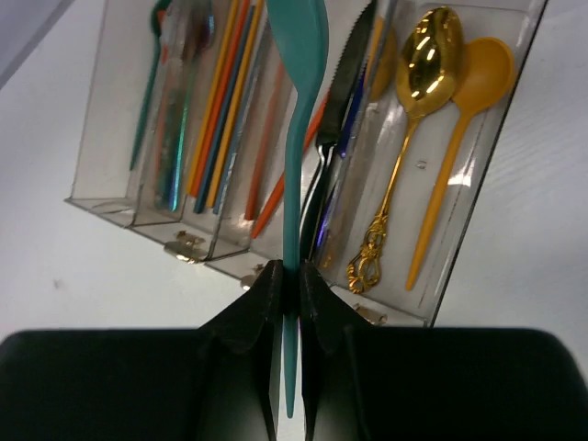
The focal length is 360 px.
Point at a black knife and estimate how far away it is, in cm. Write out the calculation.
Pixel: (347, 71)
Endpoints: (320, 124), (342, 130)
Apparent span = √((342 − 320)² + (130 − 124)²) = 23 px
Actual span ≈ 1.8 cm
Distance from the camera = focal length × actual span ÷ apparent span = 360 × 1.8 ÷ 23 = 28.2 cm
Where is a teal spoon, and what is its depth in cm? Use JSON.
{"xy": [299, 22], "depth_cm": 12.4}
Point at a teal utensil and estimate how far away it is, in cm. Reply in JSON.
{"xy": [156, 31], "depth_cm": 33.5}
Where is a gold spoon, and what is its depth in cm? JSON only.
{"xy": [432, 55], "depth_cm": 22.7}
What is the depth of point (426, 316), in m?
0.264
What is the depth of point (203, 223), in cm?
33.8
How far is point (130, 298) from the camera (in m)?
0.381
